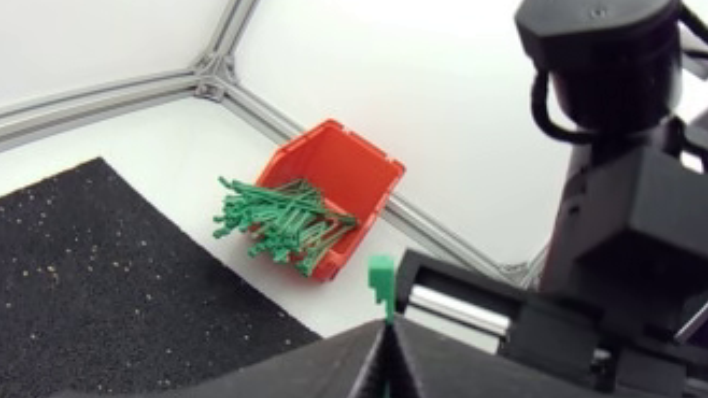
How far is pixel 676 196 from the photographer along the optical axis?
0.114 m

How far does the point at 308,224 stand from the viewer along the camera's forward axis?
2.037 ft

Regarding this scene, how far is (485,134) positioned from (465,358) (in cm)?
75.1

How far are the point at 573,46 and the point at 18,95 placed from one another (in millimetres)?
634

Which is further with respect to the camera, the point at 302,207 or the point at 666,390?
the point at 302,207

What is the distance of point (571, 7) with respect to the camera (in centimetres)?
15.5

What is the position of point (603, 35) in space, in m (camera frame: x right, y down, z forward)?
(0.084, -0.056, 0.143)

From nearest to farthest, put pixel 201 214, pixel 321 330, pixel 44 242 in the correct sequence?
pixel 44 242
pixel 321 330
pixel 201 214

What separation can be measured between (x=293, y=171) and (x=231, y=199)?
194 mm

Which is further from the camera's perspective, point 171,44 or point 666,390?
point 171,44

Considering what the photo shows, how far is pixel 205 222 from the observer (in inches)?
23.61

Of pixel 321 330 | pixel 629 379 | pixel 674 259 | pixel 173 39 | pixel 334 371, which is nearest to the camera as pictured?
pixel 334 371

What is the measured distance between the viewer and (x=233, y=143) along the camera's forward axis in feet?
2.612

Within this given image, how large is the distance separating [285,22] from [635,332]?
32.09 inches

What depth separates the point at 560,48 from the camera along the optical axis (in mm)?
153

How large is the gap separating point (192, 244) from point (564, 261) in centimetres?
45.9

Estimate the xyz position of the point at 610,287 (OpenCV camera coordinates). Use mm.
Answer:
(87, 30, 148)

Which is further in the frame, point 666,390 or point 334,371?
point 666,390

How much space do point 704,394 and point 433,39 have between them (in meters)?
0.705

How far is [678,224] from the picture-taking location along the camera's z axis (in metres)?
0.112

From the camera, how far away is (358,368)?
7.1 cm

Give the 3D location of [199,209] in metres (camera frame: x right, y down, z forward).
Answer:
(-0.202, 0.014, 0.614)

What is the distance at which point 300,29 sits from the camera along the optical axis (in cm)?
83.1
